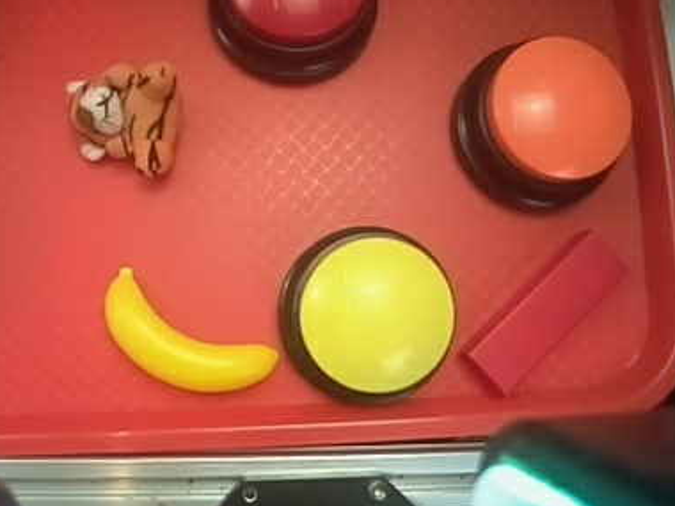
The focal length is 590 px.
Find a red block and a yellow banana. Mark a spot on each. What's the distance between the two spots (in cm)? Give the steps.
Red block: pixel (546, 311), depth: about 28.2 cm
Yellow banana: pixel (180, 345), depth: about 27.8 cm
Difference across the image: about 17.8 cm
Depth difference = 28.2 - 27.8 = 0.4 cm
Straight-line distance = sqrt(difference across the image^2 + depth difference^2) = sqrt(17.8^2 + 0.4^2) = 17.8 cm
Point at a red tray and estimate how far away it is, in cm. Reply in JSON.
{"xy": [6, 352], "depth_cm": 28.9}
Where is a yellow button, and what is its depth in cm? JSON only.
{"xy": [372, 315], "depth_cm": 26.0}
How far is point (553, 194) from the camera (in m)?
0.278
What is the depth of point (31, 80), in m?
0.299
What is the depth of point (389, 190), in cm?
29.2
